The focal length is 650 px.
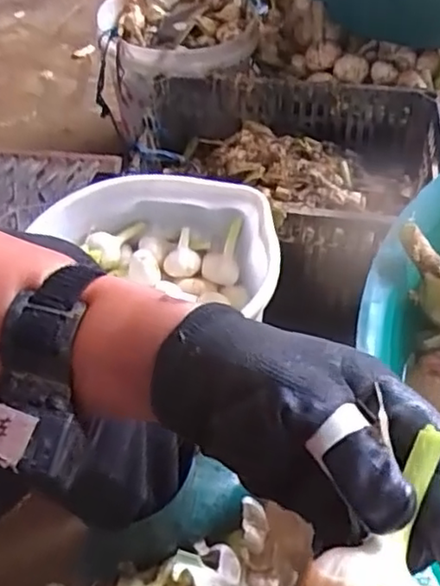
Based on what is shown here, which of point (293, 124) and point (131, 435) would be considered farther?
point (293, 124)

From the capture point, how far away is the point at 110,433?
1.751ft

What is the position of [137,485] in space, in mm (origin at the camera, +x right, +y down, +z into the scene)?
(-72, 167, 580)

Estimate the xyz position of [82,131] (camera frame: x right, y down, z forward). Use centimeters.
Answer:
(-27.4, -32.3, 129.4)

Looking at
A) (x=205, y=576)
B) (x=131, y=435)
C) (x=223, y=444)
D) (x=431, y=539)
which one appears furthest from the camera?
(x=205, y=576)

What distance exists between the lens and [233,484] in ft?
2.455

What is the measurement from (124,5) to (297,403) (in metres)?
0.986

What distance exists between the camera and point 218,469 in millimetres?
747

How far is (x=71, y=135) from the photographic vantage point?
1294 millimetres

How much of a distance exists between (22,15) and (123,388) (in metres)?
1.507

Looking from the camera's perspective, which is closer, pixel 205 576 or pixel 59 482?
pixel 59 482

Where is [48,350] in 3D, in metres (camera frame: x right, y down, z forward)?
(-0.078, 0.026, 0.305)

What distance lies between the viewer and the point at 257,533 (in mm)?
745

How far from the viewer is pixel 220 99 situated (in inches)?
38.63

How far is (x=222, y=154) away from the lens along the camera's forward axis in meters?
0.912

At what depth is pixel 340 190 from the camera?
0.867 metres

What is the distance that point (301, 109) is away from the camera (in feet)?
3.206

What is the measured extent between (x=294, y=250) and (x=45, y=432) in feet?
1.831

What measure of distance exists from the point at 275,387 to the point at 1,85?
1.325 meters

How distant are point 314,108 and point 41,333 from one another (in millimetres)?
770

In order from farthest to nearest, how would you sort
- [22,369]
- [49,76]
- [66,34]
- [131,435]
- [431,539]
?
[66,34]
[49,76]
[131,435]
[22,369]
[431,539]

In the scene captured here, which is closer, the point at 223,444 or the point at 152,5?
the point at 223,444

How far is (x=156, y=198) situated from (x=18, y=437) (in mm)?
500
